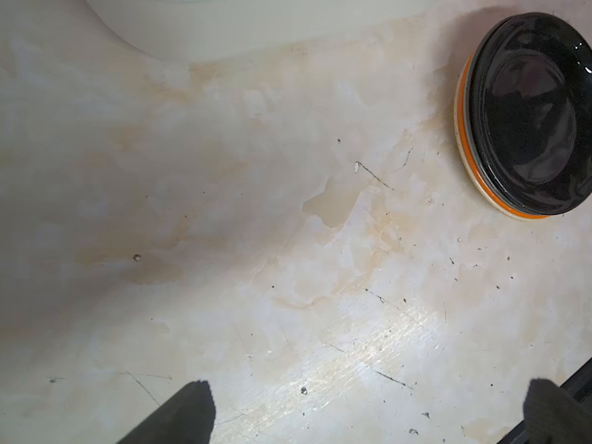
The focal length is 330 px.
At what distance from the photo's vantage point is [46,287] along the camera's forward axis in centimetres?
20.2

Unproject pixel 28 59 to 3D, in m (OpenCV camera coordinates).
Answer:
(-0.136, -0.080, 0.205)

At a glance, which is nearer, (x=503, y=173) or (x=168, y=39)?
(x=168, y=39)

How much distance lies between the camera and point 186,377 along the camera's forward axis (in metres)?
0.21

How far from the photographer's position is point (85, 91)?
0.687ft

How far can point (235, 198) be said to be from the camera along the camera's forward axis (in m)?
0.22

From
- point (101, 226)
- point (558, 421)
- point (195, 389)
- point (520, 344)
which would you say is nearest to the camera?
point (558, 421)

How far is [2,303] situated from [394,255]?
218 millimetres

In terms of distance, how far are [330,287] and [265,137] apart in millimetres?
103

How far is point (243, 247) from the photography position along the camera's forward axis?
0.720 feet

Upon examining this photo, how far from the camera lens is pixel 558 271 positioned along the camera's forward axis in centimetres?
26.7

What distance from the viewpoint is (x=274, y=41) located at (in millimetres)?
210

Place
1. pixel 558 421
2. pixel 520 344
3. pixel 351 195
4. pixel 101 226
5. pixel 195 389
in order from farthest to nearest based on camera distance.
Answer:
pixel 520 344
pixel 351 195
pixel 101 226
pixel 195 389
pixel 558 421

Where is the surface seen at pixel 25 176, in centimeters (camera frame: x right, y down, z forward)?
(-13.4, -2.2, 20.3)

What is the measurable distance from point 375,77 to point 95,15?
173 mm

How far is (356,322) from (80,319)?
0.16 meters

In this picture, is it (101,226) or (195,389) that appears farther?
(101,226)

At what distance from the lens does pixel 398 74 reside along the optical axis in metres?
0.25

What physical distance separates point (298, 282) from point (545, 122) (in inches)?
9.33

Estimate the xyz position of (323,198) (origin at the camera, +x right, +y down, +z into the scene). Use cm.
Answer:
(2.1, -1.5, 23.0)

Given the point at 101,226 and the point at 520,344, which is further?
the point at 520,344

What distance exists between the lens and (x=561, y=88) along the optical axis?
0.799 ft

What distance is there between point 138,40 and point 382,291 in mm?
202
